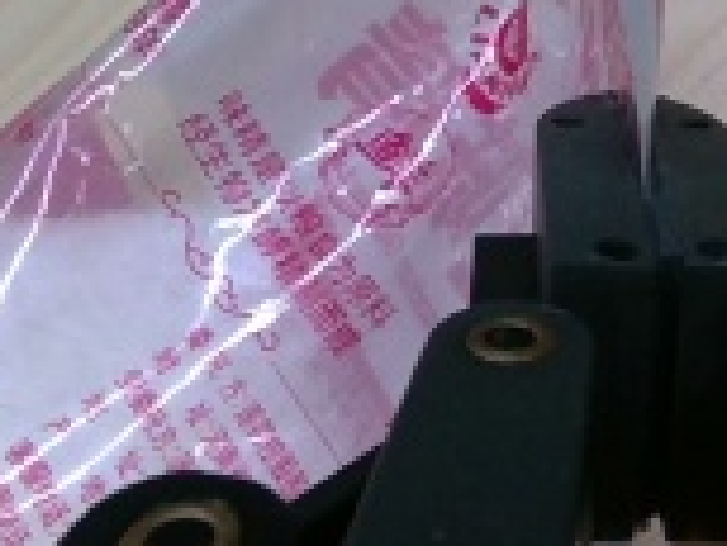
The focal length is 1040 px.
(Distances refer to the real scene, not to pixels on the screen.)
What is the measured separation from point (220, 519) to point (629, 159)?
0.054 metres

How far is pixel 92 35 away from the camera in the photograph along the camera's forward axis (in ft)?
0.810

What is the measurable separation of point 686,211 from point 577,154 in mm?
16

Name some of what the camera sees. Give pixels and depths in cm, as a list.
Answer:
- plastic pouch (192, 329): 17.7 cm

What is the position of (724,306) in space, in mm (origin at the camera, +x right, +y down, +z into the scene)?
(29, 3, 79)

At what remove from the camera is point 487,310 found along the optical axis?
80 mm

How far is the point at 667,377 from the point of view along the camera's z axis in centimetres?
8.4

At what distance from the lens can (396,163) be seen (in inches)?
6.93

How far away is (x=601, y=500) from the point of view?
0.086 m

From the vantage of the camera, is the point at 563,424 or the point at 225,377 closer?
the point at 563,424

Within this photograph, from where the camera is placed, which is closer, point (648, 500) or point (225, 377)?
point (648, 500)

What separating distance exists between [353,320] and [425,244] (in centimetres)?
2.1

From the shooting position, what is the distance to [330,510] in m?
0.072

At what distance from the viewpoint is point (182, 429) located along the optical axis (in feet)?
0.572

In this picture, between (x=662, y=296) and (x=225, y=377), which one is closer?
(x=662, y=296)

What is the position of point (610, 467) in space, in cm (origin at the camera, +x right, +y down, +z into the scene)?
(2.1, 1.6, 8.5)

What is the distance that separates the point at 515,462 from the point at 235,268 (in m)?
0.122

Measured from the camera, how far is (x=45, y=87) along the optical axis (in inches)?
9.56
